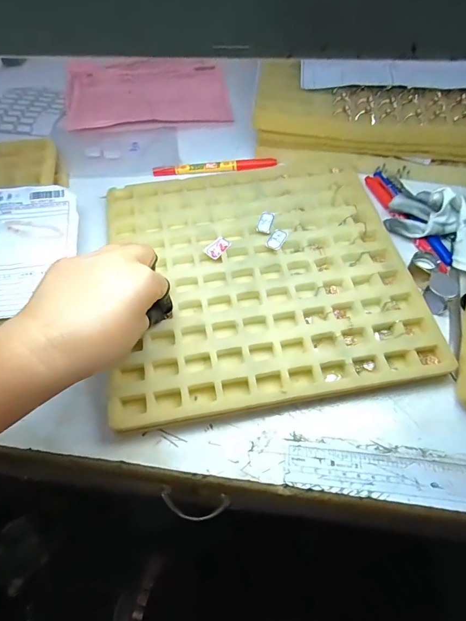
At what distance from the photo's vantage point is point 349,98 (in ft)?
1.383

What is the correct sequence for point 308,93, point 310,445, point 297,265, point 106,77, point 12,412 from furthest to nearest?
point 106,77 > point 308,93 > point 297,265 > point 310,445 > point 12,412

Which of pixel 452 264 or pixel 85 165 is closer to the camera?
pixel 452 264

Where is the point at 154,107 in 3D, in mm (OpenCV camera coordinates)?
(-101, -263, 496)

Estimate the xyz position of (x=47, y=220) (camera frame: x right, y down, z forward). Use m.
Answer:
(-0.169, -0.081, 0.346)

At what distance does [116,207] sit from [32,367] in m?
0.238

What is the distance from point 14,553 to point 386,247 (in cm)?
90.9

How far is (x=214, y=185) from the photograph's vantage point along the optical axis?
1.343 ft

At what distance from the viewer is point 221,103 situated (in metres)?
0.510

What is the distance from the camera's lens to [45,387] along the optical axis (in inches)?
7.87

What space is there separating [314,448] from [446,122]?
357 mm

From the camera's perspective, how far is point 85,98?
1.680 ft

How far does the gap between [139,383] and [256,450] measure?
0.100m

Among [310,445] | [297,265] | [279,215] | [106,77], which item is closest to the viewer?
[310,445]

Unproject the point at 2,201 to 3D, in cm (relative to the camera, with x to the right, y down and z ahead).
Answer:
(-21.5, -10.2, 35.6)

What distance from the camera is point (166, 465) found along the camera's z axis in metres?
0.270

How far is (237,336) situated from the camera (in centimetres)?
31.1

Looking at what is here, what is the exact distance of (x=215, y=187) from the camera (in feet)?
1.338

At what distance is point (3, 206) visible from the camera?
13.90 inches

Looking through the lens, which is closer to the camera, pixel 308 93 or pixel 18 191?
pixel 18 191

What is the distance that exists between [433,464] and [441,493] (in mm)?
19

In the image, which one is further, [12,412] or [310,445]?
[310,445]

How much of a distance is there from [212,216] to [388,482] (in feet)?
0.924
